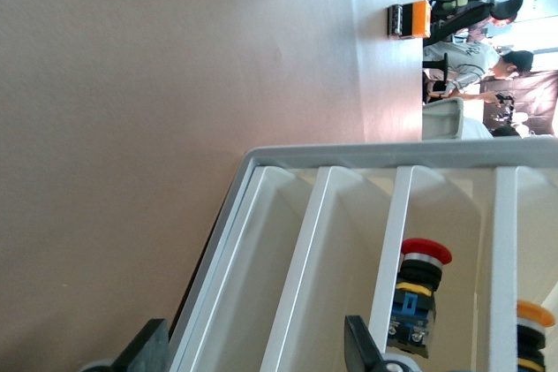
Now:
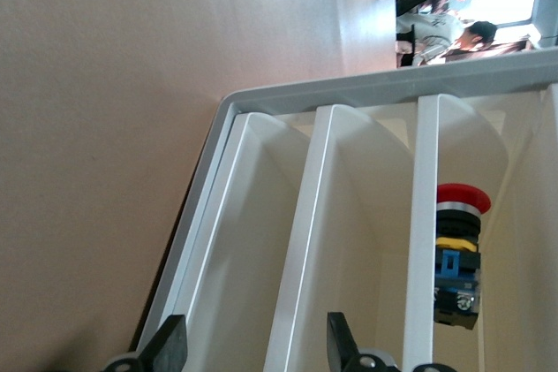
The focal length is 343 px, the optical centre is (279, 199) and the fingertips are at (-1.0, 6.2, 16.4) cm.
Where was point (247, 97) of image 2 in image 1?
[265, 154]
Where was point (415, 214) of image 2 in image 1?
[382, 262]
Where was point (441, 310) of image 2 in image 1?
[399, 340]
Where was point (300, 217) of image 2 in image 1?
[298, 252]
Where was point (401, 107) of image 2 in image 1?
[387, 170]
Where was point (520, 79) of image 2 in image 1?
[476, 160]
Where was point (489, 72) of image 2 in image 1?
[451, 153]
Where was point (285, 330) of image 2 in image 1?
[279, 339]
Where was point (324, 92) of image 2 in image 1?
[325, 156]
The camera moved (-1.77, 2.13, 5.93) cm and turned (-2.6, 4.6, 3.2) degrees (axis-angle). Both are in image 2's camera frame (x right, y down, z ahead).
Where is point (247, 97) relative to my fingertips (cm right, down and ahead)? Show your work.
Same point in image 1: (265, 154)
Lens distortion: small
With the camera's turn undone = (265, 154) rotated by (2.6, -4.6, -3.2) degrees = (234, 139)
Disparity in y = 139 - 97 = 42 px
Pixels from centre = 139 - 199 = -60 px
Depth = (focal length * move down - pixels from centre * move ahead) / disparity = (343 * 2.13 - (-60) * 5.93) / 42 = (730.59 - (-355.8)) / 42 = 1086.39 / 42 = 25.9 cm
Right of the camera = (x - centre x) * depth / focal length = (247 - 279) * 25.9 / 343 = -2.4 cm
Down from the camera = (y - centre y) * depth / focal length = (97 - 199) * 25.9 / 343 = -7.7 cm
Offset = (right, down, depth) - fingertips = (-2.4, -7.7, 25.9) - (-1.0, 6.2, 16.4) = (-1.4, -13.9, 9.5) cm
Would the fingertips close on that exact spot? no
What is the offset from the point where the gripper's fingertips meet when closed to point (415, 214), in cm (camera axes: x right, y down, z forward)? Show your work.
Same point in image 1: (382, 262)
Lens distortion: small
With the camera's turn undone = (382, 262) rotated by (2.6, -4.6, -3.2) degrees = (355, 240)
Disparity in x = 355 - 415 = -60 px
Pixels from centre = 355 - 279 = 76 px
Depth = (focal length * move right - pixels from centre * move ahead) / disparity = (343 * (-1.77) - 76 * 5.93) / (-60) = (-607.11 - 450.68) / (-60) = -1057.79 / (-60) = 17.6 cm
Right of the camera = (x - centre x) * depth / focal length = (415 - 279) * 17.6 / 343 = 7.0 cm
Down from the camera = (y - centre y) * depth / focal length = (214 - 199) * 17.6 / 343 = 0.8 cm
Offset = (right, down, depth) - fingertips = (7.0, 0.8, 17.6) - (-1.0, 6.2, 16.4) = (8.0, -5.4, 1.2) cm
Would the fingertips close on that exact spot? no
